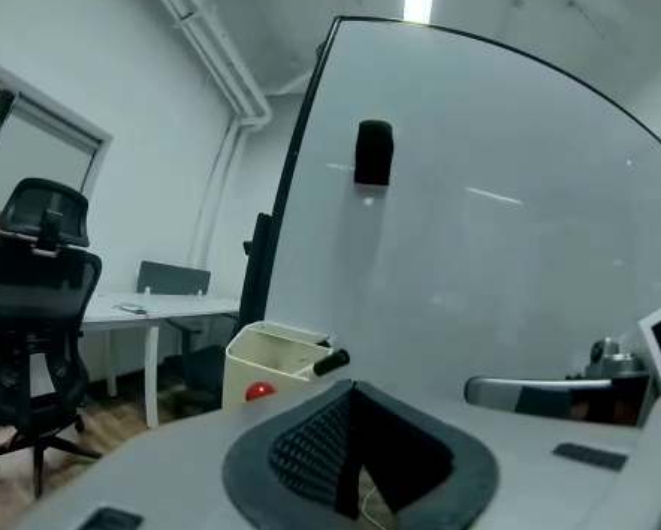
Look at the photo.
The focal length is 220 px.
How far does the camera sit from the box near (x=272, y=352)? A rough figure will do. It's about 28 cm away.
How far does the camera sit from the black marker near (x=326, y=361)? A rough figure will do. It's about 22 cm away.
How far does the camera sit from the point at (x=503, y=174)? A rough figure will do. It's about 31 cm away.
How far does the camera sit from the point at (x=180, y=303)? A rough figure will do. It's about 147 cm away.
How far does the camera sit from the point at (x=540, y=153)? A rough figure will do. It's about 31 cm away.
